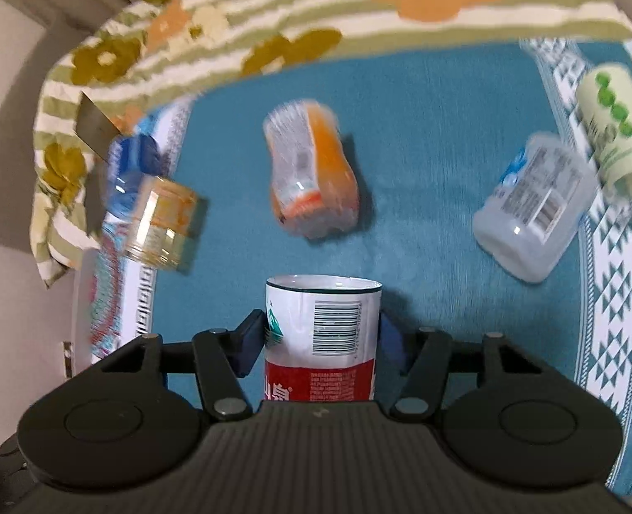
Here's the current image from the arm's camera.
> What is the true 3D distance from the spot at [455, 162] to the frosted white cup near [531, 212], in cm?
approximately 8.9 cm
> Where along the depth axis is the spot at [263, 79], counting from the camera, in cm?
approximately 29.7 cm
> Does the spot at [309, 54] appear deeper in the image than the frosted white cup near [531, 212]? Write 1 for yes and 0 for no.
1
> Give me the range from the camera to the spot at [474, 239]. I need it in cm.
approximately 19.2 cm
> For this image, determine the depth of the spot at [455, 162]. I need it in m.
approximately 0.204 m
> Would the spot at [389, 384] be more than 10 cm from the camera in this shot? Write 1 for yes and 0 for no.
1
